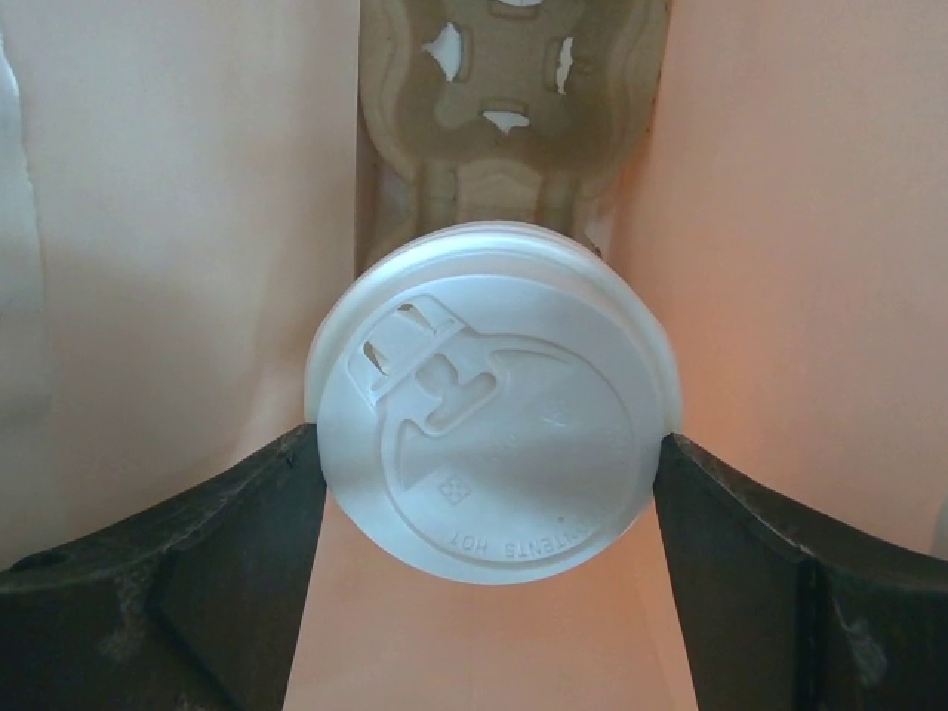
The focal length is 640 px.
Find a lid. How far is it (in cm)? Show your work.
Position in the image: (495, 388)
Edges: (363, 276), (620, 533)
Apparent size = √((620 - 363)² + (533 - 276)²) = 363 px
Physical size ≈ 7.6 cm
Depth = focal length × physical size / apparent size = 640 × 7.6 / 363 = 13.4 cm
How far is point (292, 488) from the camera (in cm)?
12.0
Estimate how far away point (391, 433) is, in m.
0.132
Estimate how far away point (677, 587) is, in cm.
12.7
